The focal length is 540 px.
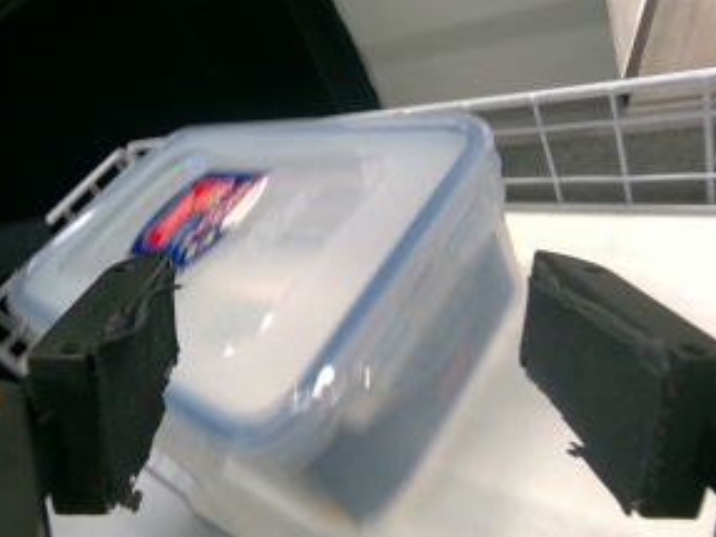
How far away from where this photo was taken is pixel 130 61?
1234 mm

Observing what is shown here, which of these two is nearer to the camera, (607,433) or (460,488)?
(607,433)

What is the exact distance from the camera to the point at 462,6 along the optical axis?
4.618ft

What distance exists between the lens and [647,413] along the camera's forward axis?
7.8 centimetres

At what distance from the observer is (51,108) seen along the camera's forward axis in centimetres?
111.3

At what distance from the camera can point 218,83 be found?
141.5 cm

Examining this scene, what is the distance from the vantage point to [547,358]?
10.3cm

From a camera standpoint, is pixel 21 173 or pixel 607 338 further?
pixel 21 173

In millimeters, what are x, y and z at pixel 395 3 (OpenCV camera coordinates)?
(98, -710, 1451)

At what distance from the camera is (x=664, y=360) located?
0.075m

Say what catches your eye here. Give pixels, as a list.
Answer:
- container [298, 283]

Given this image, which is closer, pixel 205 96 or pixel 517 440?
pixel 517 440

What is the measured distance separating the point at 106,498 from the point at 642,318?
0.081 metres

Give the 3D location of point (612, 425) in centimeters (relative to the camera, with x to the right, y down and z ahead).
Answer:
(3.8, 2.3, 8.6)

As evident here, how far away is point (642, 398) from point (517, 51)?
5.083ft

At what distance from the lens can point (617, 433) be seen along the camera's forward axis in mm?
84

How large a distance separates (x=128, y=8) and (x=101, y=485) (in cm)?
140.1

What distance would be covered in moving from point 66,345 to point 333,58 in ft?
4.867
